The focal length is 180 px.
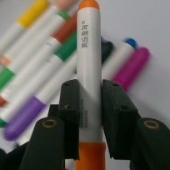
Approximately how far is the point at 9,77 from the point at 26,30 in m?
0.056

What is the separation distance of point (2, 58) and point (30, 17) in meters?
0.057

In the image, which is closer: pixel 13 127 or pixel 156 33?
pixel 13 127

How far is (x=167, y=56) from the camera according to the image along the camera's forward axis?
17.6cm

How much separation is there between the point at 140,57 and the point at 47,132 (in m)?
0.133

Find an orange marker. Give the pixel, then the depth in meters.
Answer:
(89, 35), 0.114 meters

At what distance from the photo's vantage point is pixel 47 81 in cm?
17.1

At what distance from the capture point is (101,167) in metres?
0.090

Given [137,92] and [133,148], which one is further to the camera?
[137,92]

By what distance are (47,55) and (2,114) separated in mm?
72

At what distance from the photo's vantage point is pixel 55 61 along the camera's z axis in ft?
0.578

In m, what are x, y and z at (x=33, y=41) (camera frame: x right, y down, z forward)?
(-0.055, -0.046, 0.186)

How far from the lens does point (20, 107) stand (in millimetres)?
166

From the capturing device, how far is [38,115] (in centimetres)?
16.5

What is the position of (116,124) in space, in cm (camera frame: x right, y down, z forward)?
(1.3, 1.6, 7.6)

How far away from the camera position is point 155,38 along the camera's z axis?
0.600 feet

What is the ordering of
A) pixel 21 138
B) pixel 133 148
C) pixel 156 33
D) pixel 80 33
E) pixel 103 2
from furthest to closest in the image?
pixel 103 2
pixel 156 33
pixel 21 138
pixel 80 33
pixel 133 148

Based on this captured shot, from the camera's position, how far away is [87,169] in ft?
0.290
